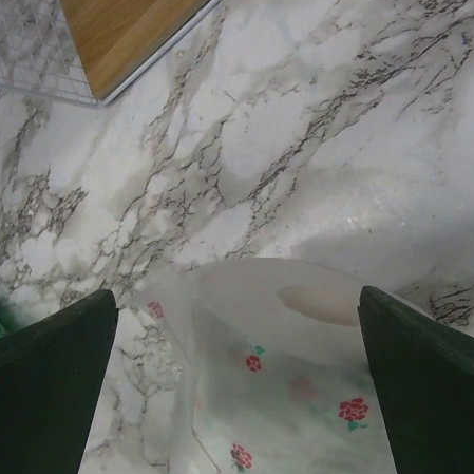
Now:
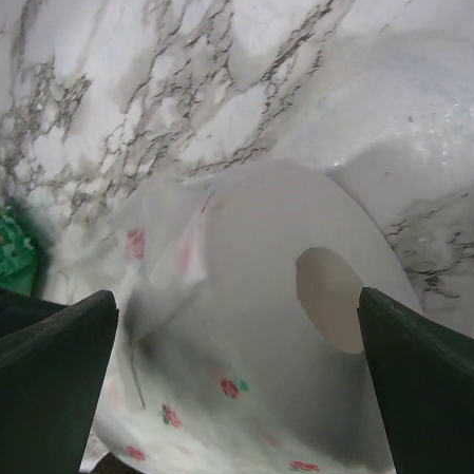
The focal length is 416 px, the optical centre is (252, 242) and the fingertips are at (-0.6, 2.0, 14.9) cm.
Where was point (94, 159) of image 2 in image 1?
[87, 260]
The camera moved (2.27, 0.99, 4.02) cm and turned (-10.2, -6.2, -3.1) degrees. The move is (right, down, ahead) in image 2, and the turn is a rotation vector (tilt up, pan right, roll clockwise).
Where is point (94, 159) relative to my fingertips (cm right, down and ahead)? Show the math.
In image 1: (87, 260)
Lens distortion: small
With the camera's turn undone = (87, 260) rotated by (10.2, 6.2, 3.1) degrees = (137, 179)
Shift in x = 137 - 94 = 43 px
Pixels from centre = 137 - 252 = -115 px
Depth = (focal length * move right - pixels from centre * move ahead) / shift = (416 * 2.27 - (-115) * 4.02) / 43 = (944.32 - (-462.3)) / 43 = 1406.62 / 43 = 32.7 cm
Right of the camera: about -12.6 cm
Down from the camera: about -6.6 cm
Offset = (right, down, depth) - fingertips = (-12.6, -6.6, 32.7) - (-0.6, 2.0, 14.9) = (-12.0, -8.6, 17.8) cm
Between the fingers? no
